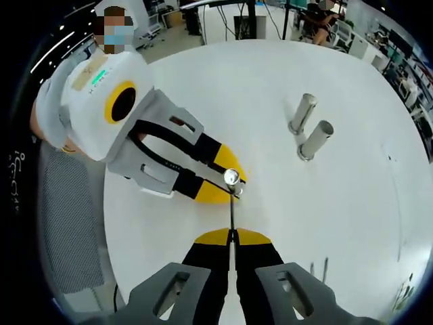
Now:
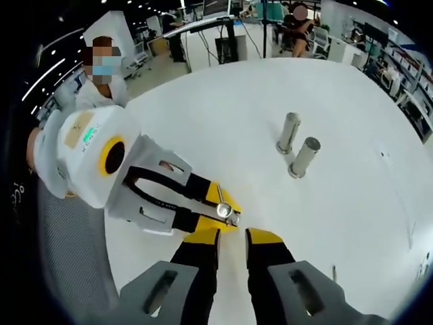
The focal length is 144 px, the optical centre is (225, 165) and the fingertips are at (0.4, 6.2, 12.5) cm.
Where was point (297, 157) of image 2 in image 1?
[308, 139]
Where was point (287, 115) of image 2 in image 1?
[303, 95]
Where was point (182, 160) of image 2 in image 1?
[194, 118]
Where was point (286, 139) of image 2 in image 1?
[299, 120]
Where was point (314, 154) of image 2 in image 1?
[326, 139]
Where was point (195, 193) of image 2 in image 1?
[203, 155]
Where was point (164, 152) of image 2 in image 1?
[177, 108]
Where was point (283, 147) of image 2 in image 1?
[295, 127]
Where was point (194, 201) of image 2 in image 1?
[200, 163]
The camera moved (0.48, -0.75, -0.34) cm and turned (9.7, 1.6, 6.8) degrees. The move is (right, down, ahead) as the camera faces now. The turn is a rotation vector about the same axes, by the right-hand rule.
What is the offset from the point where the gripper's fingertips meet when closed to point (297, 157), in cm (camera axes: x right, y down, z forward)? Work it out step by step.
In image 1: (308, 139)
Lens distortion: too large to triangulate
Depth: about 16.1 cm
Right of the camera: about 8.8 cm
Down from the camera: about -0.9 cm
Offset = (right, down, depth) - fingertips = (8.8, -0.9, 16.1) - (0.4, 6.2, 12.5) = (8.4, -7.1, 3.6) cm
Is that point where the fingertips would close? no
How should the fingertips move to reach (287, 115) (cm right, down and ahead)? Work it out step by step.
In image 1: (303, 95)
Lens distortion: too large to triangulate
Depth: about 15.9 cm
Right of the camera: about 7.6 cm
Down from the camera: about -6.2 cm
Offset = (right, down, depth) - fingertips = (7.6, -6.2, 15.9) - (0.4, 6.2, 12.5) = (7.2, -12.4, 3.4) cm
Is that point where the fingertips would close? no
